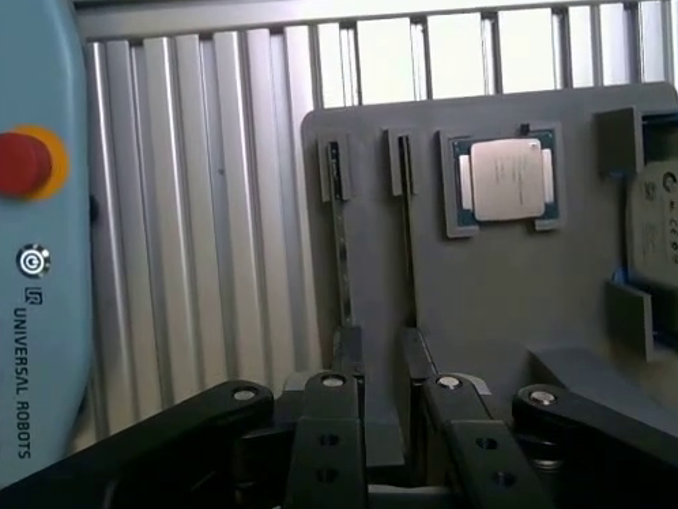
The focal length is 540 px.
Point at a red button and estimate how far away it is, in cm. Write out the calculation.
Pixel: (14, 159)
Opposite edges: (14, 132), (14, 196)
Size in the image = 196 − 132 = 64 px
Physical size ≈ 3.0 cm
Distance from the camera = focal length × physical size / size in the image = 540 × 3.0 / 64 = 25.3 cm
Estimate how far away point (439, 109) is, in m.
0.296
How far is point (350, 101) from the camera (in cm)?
30.7
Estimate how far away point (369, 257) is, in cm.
29.9
